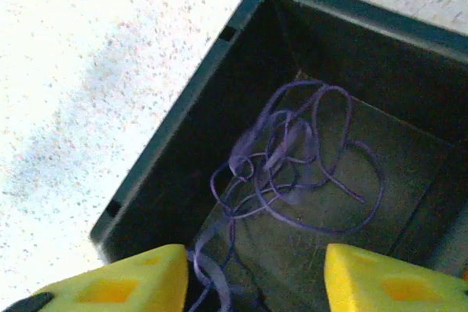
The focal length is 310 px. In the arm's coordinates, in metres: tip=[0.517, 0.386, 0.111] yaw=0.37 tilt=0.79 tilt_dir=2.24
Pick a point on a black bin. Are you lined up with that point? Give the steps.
Black bin: pixel (187, 118)
Spot straight below the gripper: (300, 248)
Offset right in the image ≈ -0.035 m
Offset up in the image ≈ 0.056 m
Image right, in the arm's axes = (cos(yaw), sin(yaw)) = (cos(0.37), sin(0.37)) = (0.932, 0.362)
Image up, in the arm's axes = (-sin(yaw), cos(yaw)) = (-0.362, 0.932)
Move = offset right × image right + offset up × image up = -0.035 × (0.932, 0.362) + 0.056 × (-0.362, 0.932) = (-0.053, 0.040) m
Goal = tip + move = (0.517, 0.386) + (-0.053, 0.040) = (0.464, 0.426) m
Length of the move = √((-0.053)² + 0.040²) = 0.066 m
Lined up (within 0.02 m)? 0.066 ≥ 0.02, so no
